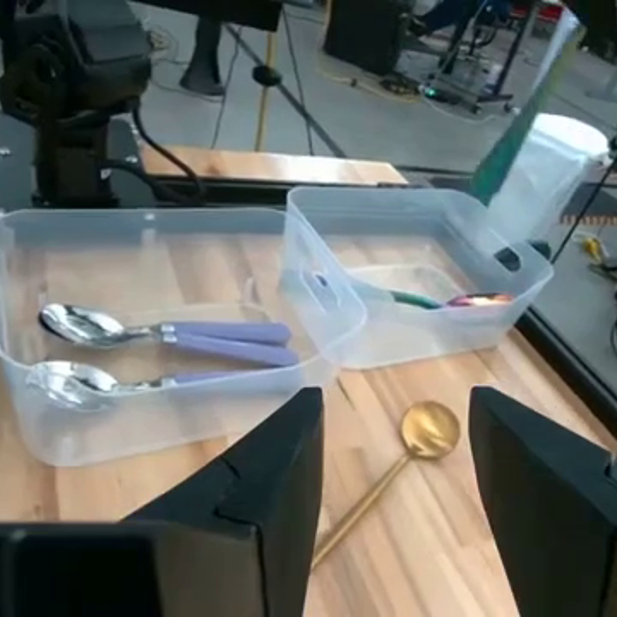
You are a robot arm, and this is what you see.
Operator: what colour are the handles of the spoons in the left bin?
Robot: they're a light purple.
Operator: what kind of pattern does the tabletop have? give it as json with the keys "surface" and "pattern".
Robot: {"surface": "tabletop", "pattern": "wood grain in strips of lighter and darker tones"}
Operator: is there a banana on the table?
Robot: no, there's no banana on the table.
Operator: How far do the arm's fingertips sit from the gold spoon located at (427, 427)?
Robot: About 27.2 centimetres.
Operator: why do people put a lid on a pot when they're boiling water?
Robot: it keeps the heat in so the water boils faster.
